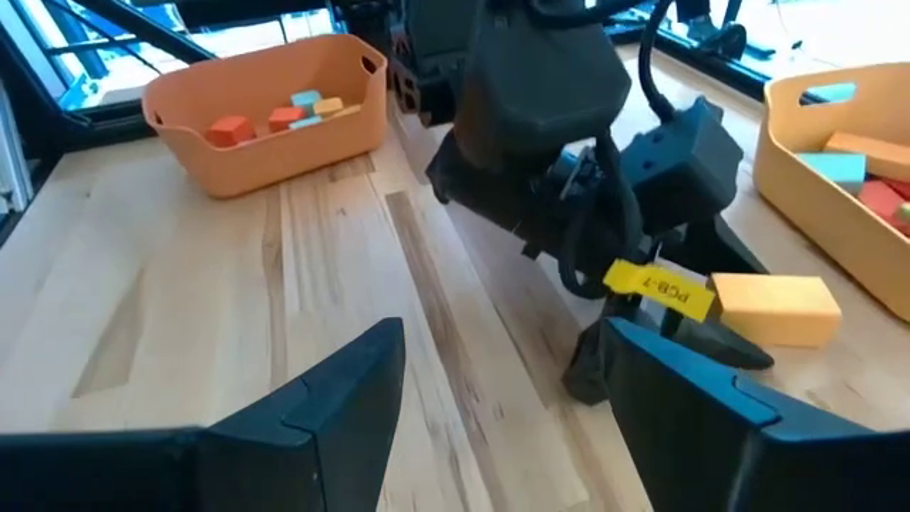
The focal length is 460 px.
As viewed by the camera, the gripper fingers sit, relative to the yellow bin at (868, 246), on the left.
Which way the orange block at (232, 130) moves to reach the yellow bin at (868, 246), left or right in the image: right.
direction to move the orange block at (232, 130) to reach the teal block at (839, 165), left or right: right
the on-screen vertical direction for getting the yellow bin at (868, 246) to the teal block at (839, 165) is up
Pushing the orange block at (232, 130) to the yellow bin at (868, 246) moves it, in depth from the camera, closer
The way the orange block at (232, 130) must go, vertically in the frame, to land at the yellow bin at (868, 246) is down.
